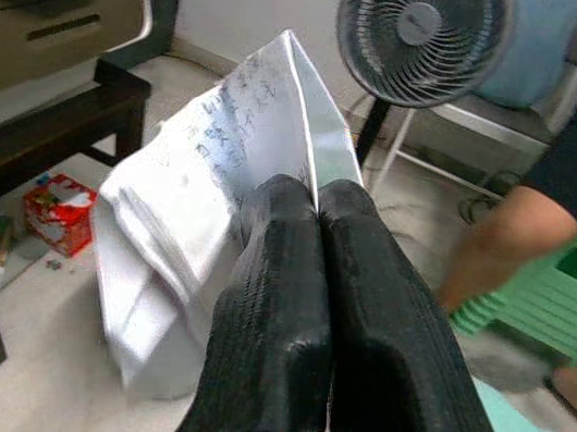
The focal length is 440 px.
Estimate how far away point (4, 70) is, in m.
0.489
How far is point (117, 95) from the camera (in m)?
0.789
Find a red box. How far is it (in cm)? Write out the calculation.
Pixel: (58, 206)
Opposite edges: (42, 237), (83, 185)
Apparent span = √((83 - 42)² + (237 - 185)²) = 66 px
True span ≈ 14.5 cm
Distance = focal length · true span / apparent span = 440 · 14.5 / 66 = 96.7 cm
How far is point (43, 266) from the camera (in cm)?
96.7
